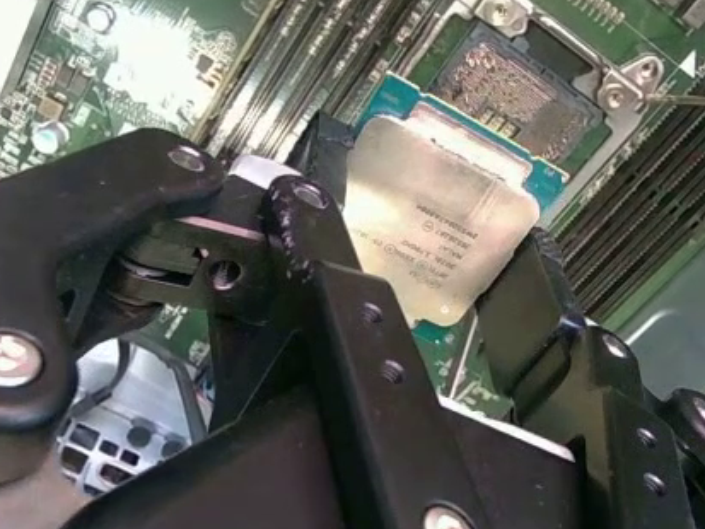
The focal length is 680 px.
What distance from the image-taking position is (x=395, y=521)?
0.063 m

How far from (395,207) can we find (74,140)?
0.137 meters

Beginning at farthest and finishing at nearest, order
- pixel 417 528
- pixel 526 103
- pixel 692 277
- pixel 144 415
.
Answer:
pixel 144 415 → pixel 692 277 → pixel 526 103 → pixel 417 528

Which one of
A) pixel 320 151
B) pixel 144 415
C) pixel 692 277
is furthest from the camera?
pixel 144 415

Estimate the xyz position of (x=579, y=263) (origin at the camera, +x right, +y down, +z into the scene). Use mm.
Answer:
(83, 0, 243)

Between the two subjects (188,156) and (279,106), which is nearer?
(188,156)

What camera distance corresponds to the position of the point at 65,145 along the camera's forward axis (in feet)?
0.759

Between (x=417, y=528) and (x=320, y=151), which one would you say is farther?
(x=320, y=151)

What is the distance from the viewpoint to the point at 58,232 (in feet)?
0.266

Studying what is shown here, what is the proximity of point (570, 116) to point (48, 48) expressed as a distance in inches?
6.62

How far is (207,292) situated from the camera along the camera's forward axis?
0.108 meters

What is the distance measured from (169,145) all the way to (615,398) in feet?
0.261

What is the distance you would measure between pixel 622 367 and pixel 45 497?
0.093m

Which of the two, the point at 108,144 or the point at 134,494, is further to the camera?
the point at 108,144

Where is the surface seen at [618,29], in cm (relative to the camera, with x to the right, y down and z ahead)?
(8.2, -7.2, 20.2)

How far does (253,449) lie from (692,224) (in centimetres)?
20.7

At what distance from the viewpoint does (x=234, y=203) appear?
0.370 ft

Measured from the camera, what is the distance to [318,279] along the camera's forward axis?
0.298 ft

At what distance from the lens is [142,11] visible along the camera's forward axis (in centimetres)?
20.7

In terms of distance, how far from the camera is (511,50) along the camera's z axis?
203 millimetres

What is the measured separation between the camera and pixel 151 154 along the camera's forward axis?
104 mm

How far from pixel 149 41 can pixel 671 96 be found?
0.548 feet

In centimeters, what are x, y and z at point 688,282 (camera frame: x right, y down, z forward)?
(12.2, 0.7, 24.0)
